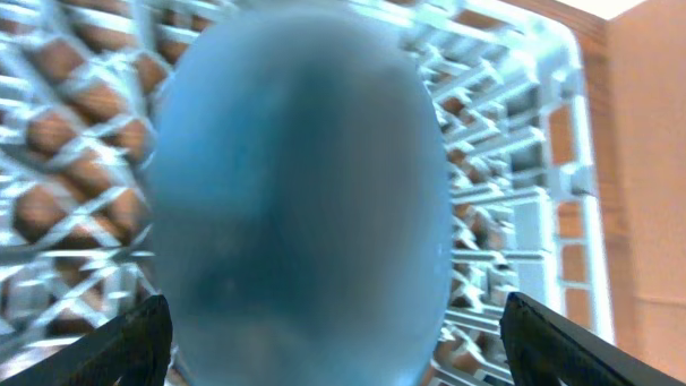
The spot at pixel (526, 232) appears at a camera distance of 364 millimeters.
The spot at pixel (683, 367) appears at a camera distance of 434 millimeters.
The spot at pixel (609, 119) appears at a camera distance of 506 millimeters.
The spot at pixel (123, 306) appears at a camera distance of 249 millimeters.
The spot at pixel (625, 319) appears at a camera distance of 461 millimeters.
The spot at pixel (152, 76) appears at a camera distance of 280 millimeters.
